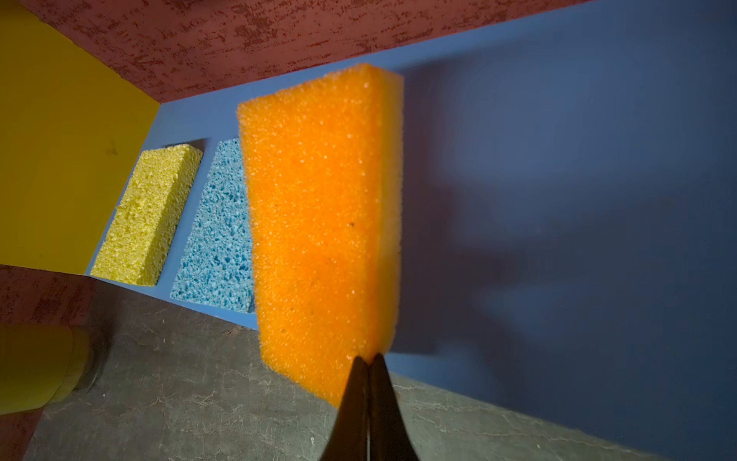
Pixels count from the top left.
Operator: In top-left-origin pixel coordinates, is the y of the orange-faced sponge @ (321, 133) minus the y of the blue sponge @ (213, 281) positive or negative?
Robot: Negative.
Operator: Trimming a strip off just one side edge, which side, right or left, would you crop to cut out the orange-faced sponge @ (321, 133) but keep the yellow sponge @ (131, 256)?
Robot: Right.
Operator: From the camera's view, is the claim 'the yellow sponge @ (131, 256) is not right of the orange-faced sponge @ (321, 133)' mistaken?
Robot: No.
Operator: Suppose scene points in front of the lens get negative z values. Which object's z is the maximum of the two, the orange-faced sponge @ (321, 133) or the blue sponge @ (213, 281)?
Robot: The orange-faced sponge.
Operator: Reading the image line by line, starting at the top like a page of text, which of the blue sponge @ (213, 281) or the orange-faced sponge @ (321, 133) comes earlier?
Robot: The orange-faced sponge.
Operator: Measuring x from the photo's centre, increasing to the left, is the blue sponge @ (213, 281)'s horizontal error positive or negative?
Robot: Positive.
